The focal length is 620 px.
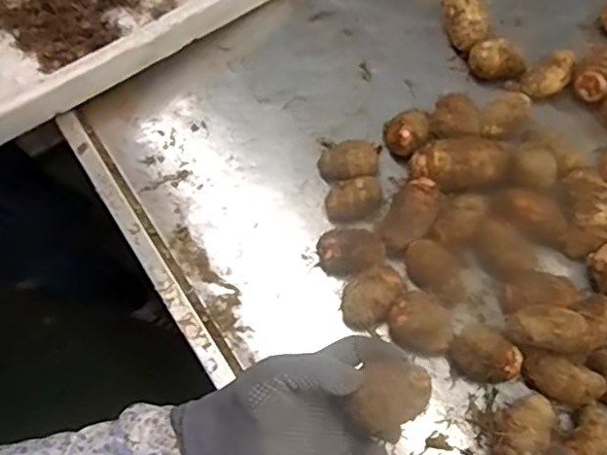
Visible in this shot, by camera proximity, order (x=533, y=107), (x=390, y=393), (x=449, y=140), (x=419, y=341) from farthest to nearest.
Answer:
1. (x=533, y=107)
2. (x=449, y=140)
3. (x=419, y=341)
4. (x=390, y=393)

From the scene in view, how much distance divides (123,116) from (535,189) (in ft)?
1.38

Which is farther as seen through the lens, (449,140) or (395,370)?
(449,140)

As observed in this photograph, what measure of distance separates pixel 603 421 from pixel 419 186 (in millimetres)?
263

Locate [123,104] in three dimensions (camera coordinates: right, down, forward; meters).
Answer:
(-0.186, -0.124, 0.678)

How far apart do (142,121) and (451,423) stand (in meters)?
0.43

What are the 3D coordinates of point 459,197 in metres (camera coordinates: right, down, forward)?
(0.147, -0.027, 0.586)

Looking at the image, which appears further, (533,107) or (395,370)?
(533,107)

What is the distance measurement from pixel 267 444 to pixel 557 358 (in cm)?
27.5

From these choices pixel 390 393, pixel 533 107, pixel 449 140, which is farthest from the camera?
pixel 533 107

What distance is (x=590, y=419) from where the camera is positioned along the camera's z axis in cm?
51.2

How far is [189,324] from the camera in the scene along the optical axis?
553 mm

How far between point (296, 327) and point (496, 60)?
341 millimetres

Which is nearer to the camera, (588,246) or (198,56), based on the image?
(588,246)

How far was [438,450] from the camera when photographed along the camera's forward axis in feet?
1.73

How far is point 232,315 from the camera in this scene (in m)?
0.58

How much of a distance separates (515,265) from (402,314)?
0.11m

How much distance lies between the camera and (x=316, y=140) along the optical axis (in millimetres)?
656

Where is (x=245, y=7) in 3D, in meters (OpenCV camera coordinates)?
(-0.060, -0.232, 0.704)

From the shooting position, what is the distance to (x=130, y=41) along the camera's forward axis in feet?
2.15

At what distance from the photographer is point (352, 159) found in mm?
606

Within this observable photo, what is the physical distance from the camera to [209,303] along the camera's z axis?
584 millimetres

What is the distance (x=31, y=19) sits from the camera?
671 millimetres
